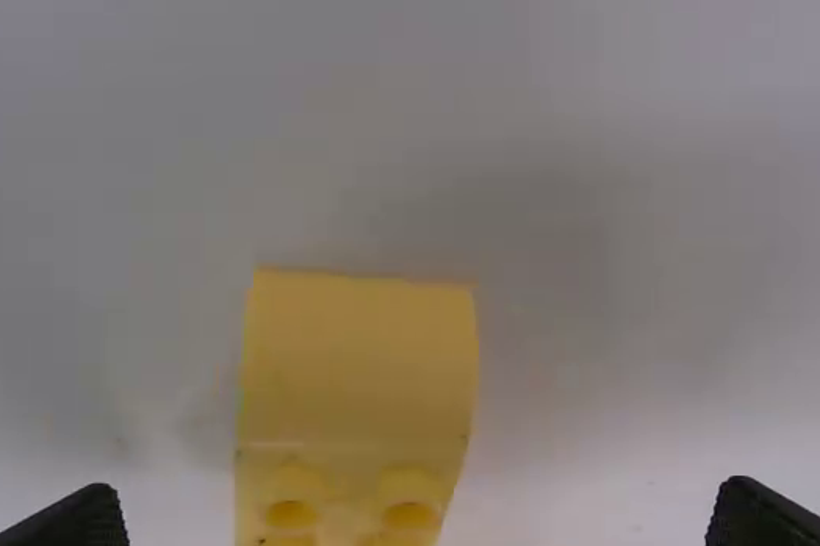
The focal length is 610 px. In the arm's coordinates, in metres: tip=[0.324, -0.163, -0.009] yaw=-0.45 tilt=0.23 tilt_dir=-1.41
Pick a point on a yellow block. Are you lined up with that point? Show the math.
Yellow block: pixel (360, 365)
Going straight down, the gripper lands at: (420, 515)
Gap right in the picture: about -0.008 m
Gap up in the picture: about 0.027 m
Picture right, in the arm's axes = (cos(yaw), sin(yaw)) = (cos(-0.45), sin(-0.45)) = (0.900, -0.435)
Picture up, in the arm's axes = (-sin(yaw), cos(yaw)) = (0.435, 0.900)
Move = gap right * picture right + gap up * picture up = -0.008 * (0.900, -0.435) + 0.027 * (0.435, 0.900) = (0.005, 0.028) m
Goal = tip + move = (0.324, -0.163) + (0.005, 0.028) = (0.329, -0.135) m
Length of the move = sqrt(0.005^2 + 0.028^2) = 0.028 m
Lined up (within 0.02 m)? 0.028 >= 0.02, so no
